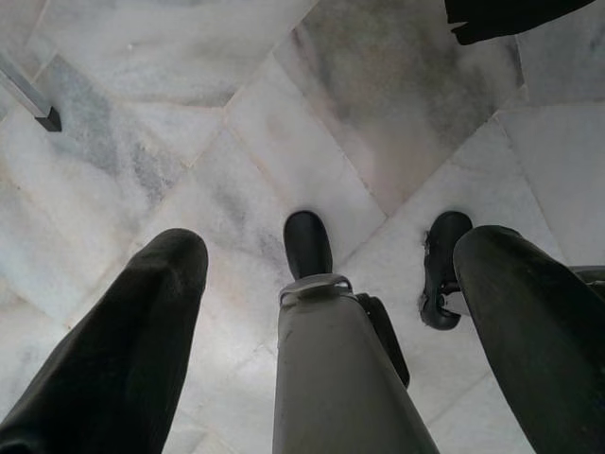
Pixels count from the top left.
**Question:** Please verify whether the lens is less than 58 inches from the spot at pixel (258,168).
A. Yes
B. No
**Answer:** A

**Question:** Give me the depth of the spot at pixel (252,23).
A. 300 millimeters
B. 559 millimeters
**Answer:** B

